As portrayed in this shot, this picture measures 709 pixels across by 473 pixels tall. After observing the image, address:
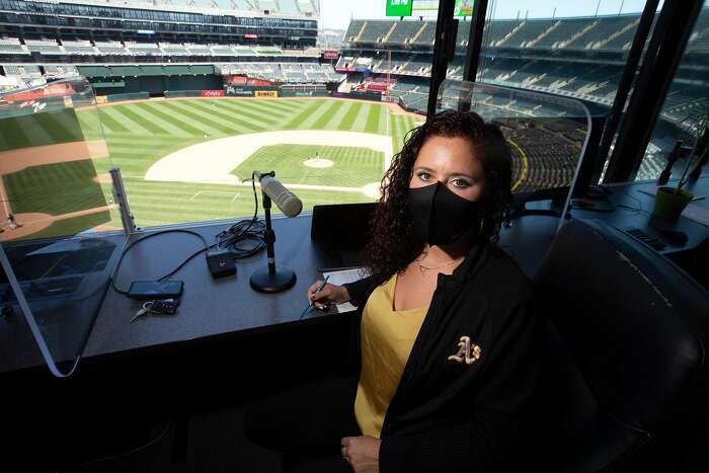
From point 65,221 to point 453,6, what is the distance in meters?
2.76

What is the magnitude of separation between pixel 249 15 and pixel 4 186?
16.7m

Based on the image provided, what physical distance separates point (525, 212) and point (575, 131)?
0.60 metres

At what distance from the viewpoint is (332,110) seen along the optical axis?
18.5 meters

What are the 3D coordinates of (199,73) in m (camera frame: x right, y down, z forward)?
(-7.61, -7.99, 17.00)

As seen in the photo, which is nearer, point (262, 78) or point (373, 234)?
point (373, 234)

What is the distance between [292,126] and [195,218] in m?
9.39

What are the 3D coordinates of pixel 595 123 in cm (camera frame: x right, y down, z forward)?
(141, -67, 204)

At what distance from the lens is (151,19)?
10.4 meters

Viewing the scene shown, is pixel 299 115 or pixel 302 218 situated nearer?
pixel 302 218

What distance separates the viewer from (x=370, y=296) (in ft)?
3.90

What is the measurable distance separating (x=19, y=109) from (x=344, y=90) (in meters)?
23.1

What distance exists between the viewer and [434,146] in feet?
3.38

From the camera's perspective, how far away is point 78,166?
5.07 feet

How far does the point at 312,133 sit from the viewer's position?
1398 cm

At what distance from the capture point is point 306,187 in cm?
879

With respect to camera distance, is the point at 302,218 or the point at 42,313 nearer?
the point at 42,313

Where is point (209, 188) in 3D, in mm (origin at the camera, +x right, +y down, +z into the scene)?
(-3527, -1155, 8422)

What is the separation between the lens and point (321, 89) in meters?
22.0

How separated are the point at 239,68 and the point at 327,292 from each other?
2164cm

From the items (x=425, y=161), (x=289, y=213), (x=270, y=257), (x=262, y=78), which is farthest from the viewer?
(x=262, y=78)

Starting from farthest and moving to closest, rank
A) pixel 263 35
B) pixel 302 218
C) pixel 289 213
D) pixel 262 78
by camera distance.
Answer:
pixel 262 78, pixel 263 35, pixel 302 218, pixel 289 213

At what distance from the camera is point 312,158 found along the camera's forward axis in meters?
11.2
